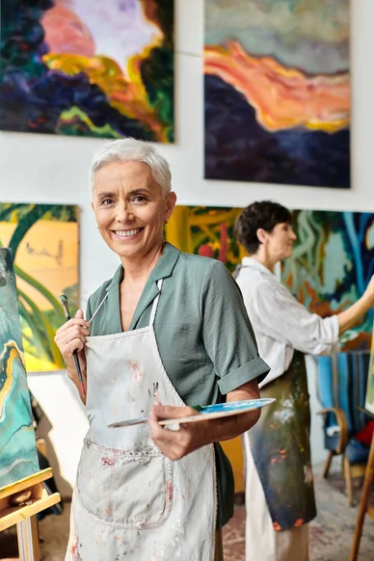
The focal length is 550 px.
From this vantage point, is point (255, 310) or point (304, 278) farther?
point (304, 278)

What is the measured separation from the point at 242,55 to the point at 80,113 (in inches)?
42.2

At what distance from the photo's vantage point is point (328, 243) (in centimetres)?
357

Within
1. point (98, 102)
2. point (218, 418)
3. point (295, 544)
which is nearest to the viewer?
point (218, 418)

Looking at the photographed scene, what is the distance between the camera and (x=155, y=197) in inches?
47.6

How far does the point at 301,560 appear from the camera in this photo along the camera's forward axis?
7.35 ft

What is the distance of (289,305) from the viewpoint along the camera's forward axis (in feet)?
7.56

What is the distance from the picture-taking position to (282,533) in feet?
7.24

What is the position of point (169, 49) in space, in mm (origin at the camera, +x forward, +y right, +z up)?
(3209, -105, 1354)

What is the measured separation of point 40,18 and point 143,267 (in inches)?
92.0

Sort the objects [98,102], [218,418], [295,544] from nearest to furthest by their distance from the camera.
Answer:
[218,418] → [295,544] → [98,102]

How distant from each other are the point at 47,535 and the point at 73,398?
0.73m

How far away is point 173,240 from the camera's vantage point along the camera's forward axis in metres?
3.27

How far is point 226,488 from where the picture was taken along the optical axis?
1.21 m

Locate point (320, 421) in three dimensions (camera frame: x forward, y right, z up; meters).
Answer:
(3.63, 0.89, -0.94)

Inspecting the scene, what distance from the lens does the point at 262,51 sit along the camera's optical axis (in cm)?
340

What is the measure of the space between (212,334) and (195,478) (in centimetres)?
32

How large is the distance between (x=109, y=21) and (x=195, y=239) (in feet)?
4.38

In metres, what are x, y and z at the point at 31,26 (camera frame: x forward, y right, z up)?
(2.99, -0.85, 1.39)

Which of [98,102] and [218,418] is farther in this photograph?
[98,102]

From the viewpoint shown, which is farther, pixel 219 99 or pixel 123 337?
pixel 219 99

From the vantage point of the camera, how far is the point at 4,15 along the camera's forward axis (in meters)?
2.95

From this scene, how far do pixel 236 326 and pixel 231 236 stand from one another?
2290 mm
